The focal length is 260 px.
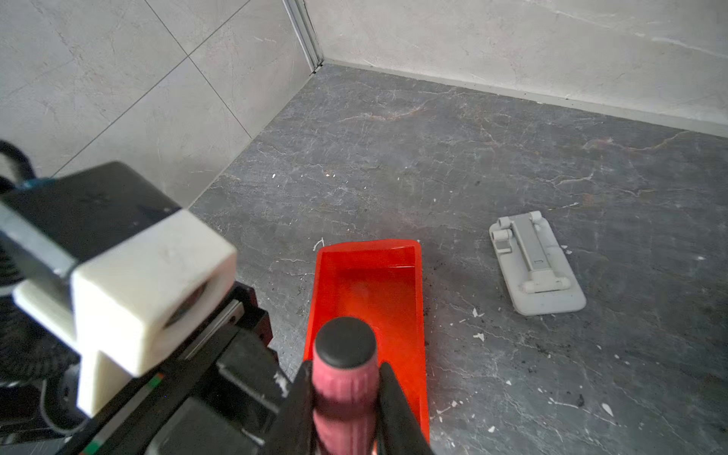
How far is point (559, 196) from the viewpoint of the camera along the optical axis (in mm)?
330

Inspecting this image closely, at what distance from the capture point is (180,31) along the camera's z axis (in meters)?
0.520

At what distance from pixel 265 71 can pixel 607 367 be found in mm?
821

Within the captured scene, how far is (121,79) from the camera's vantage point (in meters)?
0.482

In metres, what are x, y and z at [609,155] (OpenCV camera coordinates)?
(0.340, -0.087, 0.332)

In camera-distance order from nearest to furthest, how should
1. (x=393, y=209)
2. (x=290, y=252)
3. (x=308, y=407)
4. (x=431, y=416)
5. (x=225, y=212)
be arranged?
(x=308, y=407) < (x=431, y=416) < (x=393, y=209) < (x=290, y=252) < (x=225, y=212)

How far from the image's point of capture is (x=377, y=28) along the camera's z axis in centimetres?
55.1

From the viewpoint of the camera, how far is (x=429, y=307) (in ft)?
1.052

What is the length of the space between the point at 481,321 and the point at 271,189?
1.395 ft

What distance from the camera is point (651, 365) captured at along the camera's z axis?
0.236 metres

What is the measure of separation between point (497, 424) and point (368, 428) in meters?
0.260

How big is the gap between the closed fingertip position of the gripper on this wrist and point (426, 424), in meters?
0.194

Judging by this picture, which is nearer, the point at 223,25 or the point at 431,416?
the point at 431,416

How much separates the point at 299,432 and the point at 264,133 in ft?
2.152

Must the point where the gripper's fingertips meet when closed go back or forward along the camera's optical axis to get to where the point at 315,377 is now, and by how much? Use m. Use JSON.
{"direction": "back", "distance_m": 0.021}

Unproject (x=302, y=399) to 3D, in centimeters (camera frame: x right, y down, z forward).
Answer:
(-1.3, 4.5, 7.1)

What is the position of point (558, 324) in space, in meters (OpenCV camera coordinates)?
(0.223, 0.098, 0.271)

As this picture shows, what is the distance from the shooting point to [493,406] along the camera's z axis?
258 mm

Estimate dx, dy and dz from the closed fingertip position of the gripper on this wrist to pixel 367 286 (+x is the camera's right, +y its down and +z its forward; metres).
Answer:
(0.026, 0.028, 0.263)

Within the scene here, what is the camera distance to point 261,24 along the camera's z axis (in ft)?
2.066

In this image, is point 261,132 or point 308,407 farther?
point 261,132

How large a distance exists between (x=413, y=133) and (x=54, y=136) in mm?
634

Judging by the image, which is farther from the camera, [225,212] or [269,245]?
[225,212]

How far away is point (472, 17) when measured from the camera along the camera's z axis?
0.416 m

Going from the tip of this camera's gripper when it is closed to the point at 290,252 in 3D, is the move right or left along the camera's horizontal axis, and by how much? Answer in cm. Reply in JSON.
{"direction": "left", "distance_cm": 10.0}

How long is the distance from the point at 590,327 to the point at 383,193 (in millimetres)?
293

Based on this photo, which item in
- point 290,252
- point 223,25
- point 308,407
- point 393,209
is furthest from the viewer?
point 223,25
